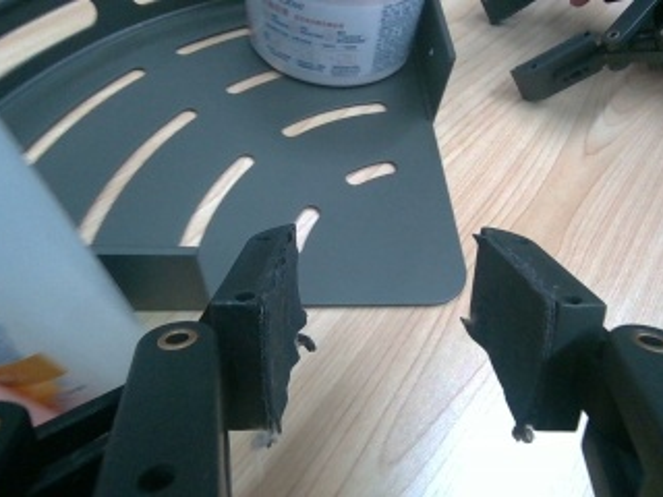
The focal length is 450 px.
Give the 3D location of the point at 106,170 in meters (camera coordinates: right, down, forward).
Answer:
(-0.096, -0.033, 0.196)

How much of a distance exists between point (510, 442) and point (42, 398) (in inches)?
5.45

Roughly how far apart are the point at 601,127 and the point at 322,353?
0.658 feet

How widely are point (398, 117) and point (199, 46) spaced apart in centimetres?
11.4

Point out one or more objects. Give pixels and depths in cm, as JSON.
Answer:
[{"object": "bottle", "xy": [1, 239], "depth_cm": 6.9}, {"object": "white tub", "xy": [338, 36], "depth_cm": 20.8}]

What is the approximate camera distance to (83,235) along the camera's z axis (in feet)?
0.587

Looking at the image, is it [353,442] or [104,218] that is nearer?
[353,442]

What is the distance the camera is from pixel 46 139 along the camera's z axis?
20.2 cm

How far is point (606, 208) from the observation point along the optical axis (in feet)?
0.691

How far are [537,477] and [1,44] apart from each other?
294 millimetres

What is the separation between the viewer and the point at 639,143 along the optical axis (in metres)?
0.237

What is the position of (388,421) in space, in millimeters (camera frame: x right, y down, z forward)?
(19, 59, 152)

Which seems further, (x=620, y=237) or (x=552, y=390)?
(x=620, y=237)

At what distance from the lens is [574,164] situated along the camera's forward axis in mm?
224

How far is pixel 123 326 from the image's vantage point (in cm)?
11.4

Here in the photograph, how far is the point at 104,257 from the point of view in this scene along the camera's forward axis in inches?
5.23

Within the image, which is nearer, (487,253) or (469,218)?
(487,253)

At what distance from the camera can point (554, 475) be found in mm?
146
